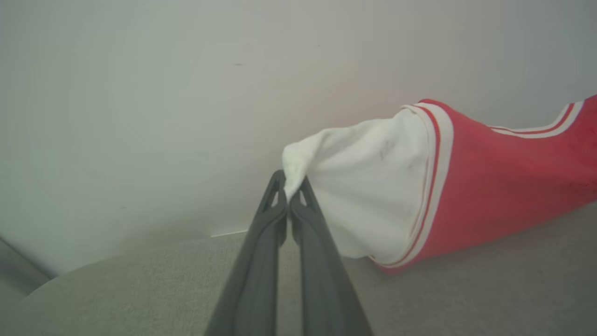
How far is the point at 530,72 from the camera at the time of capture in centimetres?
32.8

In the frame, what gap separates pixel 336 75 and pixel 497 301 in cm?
26.6

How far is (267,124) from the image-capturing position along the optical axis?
291 mm

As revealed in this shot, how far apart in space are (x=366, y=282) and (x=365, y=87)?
216 millimetres

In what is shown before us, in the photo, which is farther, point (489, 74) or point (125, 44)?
point (489, 74)

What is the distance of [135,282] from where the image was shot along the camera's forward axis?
23.1 centimetres

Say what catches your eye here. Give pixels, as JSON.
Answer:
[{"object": "plain pale wall", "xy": [140, 93]}, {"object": "garment", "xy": [466, 187]}]

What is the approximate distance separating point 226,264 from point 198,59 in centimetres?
22.2

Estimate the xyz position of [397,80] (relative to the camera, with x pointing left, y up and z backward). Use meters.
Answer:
(-0.126, 0.102, -0.284)

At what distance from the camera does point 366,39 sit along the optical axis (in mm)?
258

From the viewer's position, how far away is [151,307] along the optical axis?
205 mm

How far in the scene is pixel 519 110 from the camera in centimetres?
33.8

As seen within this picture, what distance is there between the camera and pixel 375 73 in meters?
0.276

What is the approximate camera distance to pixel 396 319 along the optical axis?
178mm

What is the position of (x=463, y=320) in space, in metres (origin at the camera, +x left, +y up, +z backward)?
(-0.131, -0.126, -0.171)

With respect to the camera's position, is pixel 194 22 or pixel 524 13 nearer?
pixel 194 22

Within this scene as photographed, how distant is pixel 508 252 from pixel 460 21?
27.6 centimetres

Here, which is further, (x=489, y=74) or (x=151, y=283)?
(x=489, y=74)
